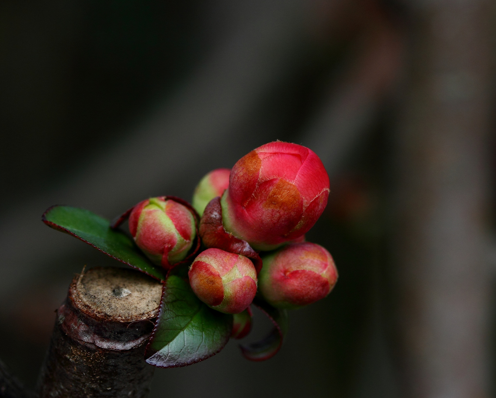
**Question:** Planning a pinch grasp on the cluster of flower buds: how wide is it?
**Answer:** Something like 21 millimeters.

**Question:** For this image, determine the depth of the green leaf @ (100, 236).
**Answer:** 78 millimeters from the camera.

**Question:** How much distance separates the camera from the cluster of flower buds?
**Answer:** 74 millimeters.

